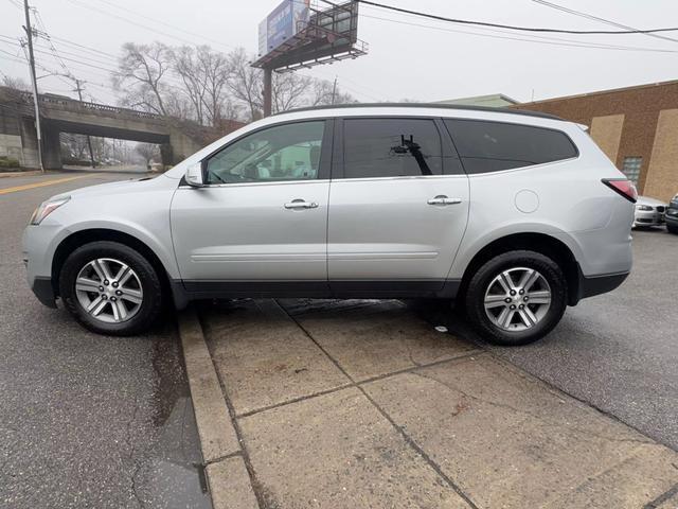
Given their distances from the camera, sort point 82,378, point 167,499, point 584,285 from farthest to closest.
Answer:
point 584,285 > point 82,378 > point 167,499

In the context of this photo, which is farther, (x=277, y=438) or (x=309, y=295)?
(x=309, y=295)

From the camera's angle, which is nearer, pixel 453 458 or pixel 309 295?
pixel 453 458

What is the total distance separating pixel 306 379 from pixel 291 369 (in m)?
0.17

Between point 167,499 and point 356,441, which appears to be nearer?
point 167,499

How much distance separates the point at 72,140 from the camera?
244ft

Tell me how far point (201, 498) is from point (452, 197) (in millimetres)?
2471

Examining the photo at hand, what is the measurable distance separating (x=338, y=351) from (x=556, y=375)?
158 cm

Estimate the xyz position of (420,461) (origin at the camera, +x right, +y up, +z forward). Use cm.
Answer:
(40, -103, 206)

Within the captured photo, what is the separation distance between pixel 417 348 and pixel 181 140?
158 feet

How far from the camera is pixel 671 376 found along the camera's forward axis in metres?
2.96

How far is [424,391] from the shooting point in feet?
8.75

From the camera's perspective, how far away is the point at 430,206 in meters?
3.12

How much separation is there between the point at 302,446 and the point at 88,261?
2296 millimetres

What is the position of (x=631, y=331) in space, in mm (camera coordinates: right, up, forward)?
(2721, -713, 3846)

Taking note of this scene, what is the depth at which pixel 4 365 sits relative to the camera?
9.44ft

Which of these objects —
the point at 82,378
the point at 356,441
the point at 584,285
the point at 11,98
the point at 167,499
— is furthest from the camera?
the point at 11,98

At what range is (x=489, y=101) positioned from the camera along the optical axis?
27.9 m

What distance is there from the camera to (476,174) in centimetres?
320

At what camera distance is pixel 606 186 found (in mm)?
3170

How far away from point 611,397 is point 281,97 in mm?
63058

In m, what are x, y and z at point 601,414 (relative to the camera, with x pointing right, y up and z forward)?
(1.57, -0.96, 2.49)

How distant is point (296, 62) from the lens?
4244 centimetres
